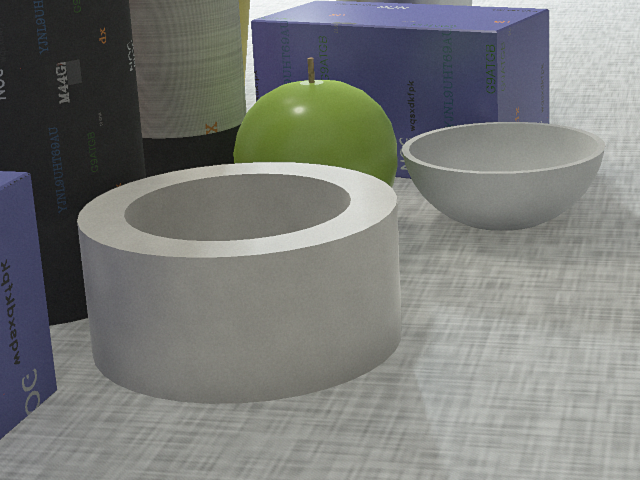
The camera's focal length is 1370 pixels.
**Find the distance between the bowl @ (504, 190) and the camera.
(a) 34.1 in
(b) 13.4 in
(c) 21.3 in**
c

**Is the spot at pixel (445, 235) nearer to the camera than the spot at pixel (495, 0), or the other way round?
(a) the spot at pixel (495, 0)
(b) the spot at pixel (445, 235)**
b

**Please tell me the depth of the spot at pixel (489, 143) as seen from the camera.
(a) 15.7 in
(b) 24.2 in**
b

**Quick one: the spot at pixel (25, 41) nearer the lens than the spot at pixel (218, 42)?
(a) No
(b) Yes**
b

